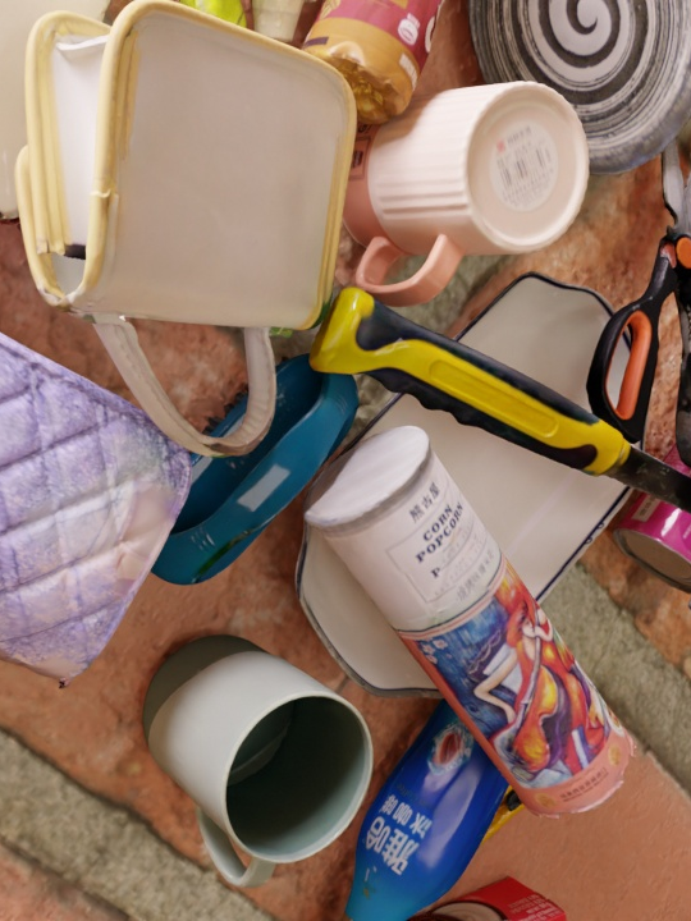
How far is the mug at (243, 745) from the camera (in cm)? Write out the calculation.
Edges: (197, 637), (320, 850)
Physical span across the line of sight ≈ 12.3 cm
Apparent span = √((320 − 197)² + (850 − 637)²) = 246 px
Focal length ≈ 1170 px
Distance = focal length × physical span ÷ apparent span = 1170 × 12.3 ÷ 246 = 58.5 cm
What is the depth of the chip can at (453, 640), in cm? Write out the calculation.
Edges: (348, 454), (607, 799)
Physical span across the line of sight ≈ 21.9 cm
Apparent span = √((607 − 348)² + (799 − 454)²) = 431 px
Distance = focal length × physical span ÷ apparent span = 1170 × 21.9 ÷ 431 = 59.5 cm
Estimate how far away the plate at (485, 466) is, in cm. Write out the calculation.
Edges: (304, 614), (612, 312)
Physical span across the line of sight ≈ 24.3 cm
Apparent span = √((612 − 304)² + (614 − 312)²) = 431 px
Distance = focal length × physical span ÷ apparent span = 1170 × 24.3 ÷ 431 = 66.0 cm
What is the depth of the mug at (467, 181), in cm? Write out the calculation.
Edges: (346, 193), (585, 193)
Physical span across the line of sight ≈ 11.9 cm
Apparent span = 585 − 346 = 239 px
Distance = focal length × physical span ÷ apparent span = 1170 × 11.9 ÷ 239 = 58.3 cm
